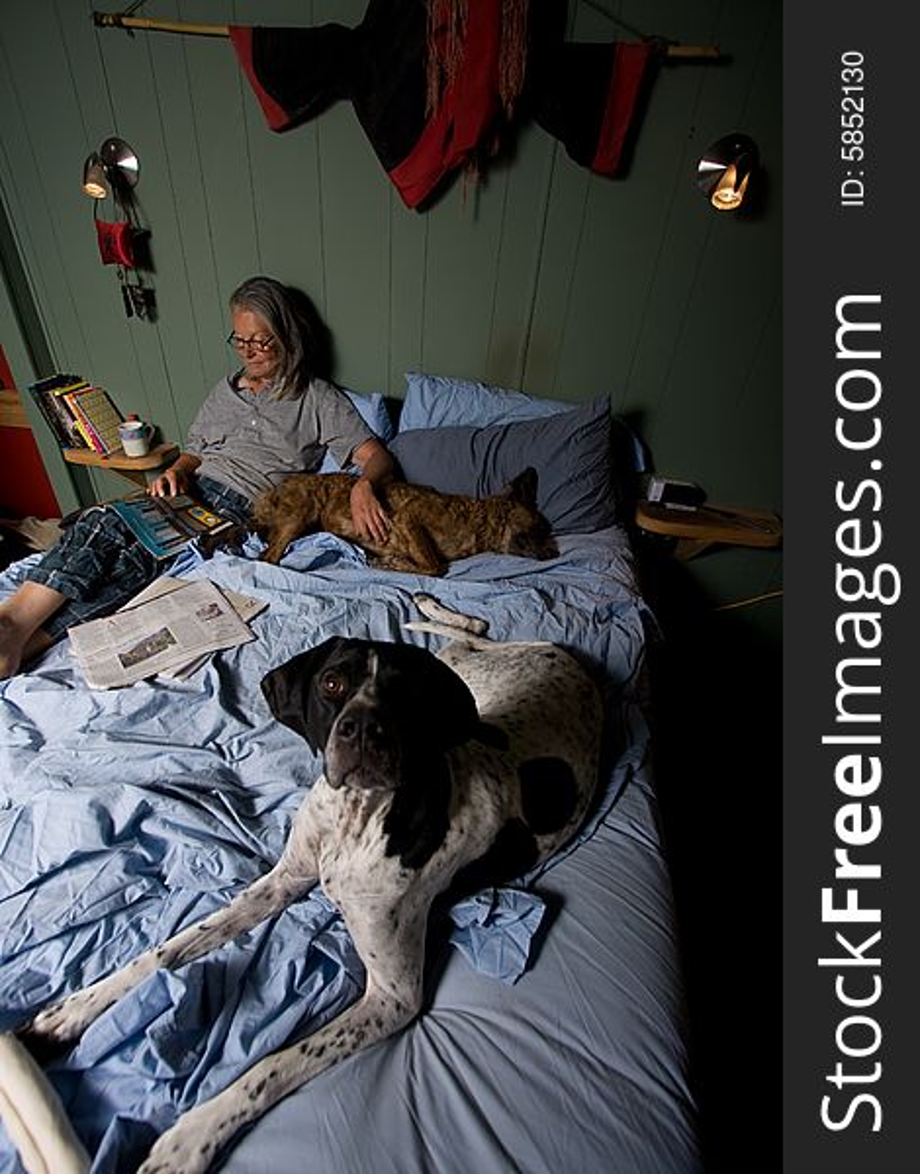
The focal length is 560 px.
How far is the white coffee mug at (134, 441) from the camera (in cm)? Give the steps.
Opposite edges: (135, 419), (135, 458)
Physical span ≈ 19.4 cm
Apparent span = 458 - 419 = 39 px
Distance from the camera = focal length · physical span / apparent span = 560 · 19.4 / 39 = 278.6 cm
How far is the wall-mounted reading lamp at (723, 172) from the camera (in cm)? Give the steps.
Opposite edges: (728, 134), (728, 212)
Physical span ≈ 26.7 cm
Apparent span = 212 - 134 = 78 px
Distance from the camera = focal length · physical span / apparent span = 560 · 26.7 / 78 = 191.7 cm
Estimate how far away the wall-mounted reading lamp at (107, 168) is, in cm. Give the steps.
Opposite edges: (106, 139), (106, 198)
Physical span ≈ 25.4 cm
Apparent span = 198 - 139 = 59 px
Distance from the camera = focal length · physical span / apparent span = 560 · 25.4 / 59 = 241.1 cm
